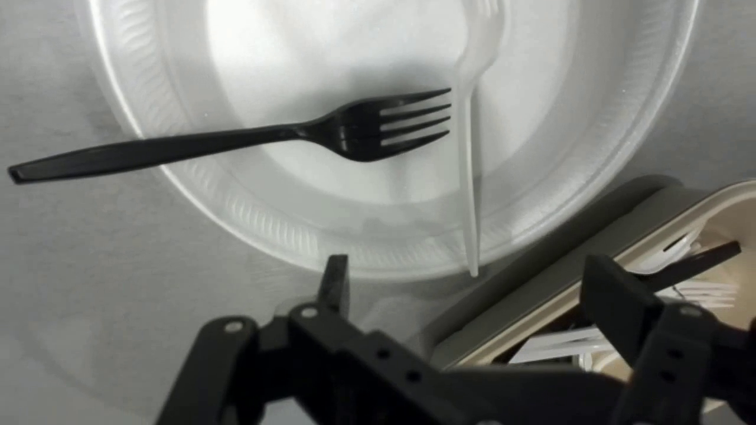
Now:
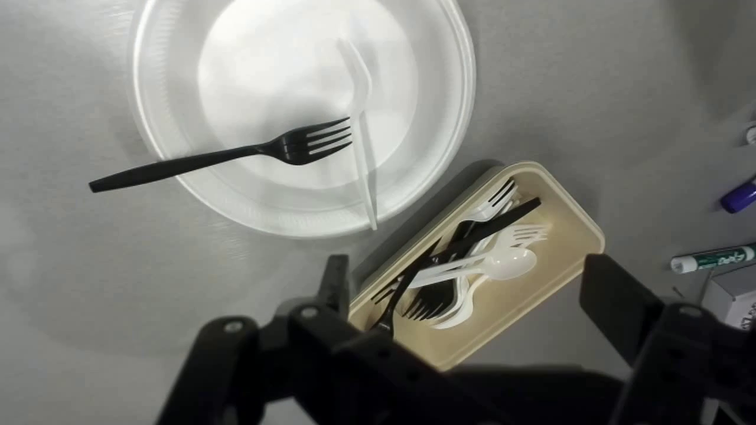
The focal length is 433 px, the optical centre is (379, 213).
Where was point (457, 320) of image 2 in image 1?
hidden
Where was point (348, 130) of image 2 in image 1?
[447, 110]
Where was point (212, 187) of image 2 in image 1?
[221, 190]
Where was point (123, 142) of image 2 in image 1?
[87, 110]
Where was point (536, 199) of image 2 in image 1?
[733, 245]
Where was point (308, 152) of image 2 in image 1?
[379, 142]
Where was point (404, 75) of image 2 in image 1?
[554, 19]
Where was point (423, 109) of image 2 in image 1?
[578, 81]
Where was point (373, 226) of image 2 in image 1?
[472, 270]
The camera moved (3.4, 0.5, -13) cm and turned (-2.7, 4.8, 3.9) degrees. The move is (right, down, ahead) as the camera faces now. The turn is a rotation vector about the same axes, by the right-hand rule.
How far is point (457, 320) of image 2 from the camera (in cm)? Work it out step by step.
In image 1: hidden, so can't triangulate
Depth ≈ 45.1 cm
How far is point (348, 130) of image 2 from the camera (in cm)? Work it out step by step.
In image 1: (447, 110)
Lens distortion: small
Corrected for the turn = (447, 110) rotated by (2.7, -4.8, -3.9) degrees = (403, 86)
Shift in x = 403 − 348 = 55 px
Pixels from centre = 403 − 379 = 24 px
Depth = (focal length × move right − pixels from centre × move ahead) / shift = (433 × 3.4 − 24 × (-13)) / 55 = (1472.2 − (-312)) / 55 = 1784.2 / 55 = 32.4 cm
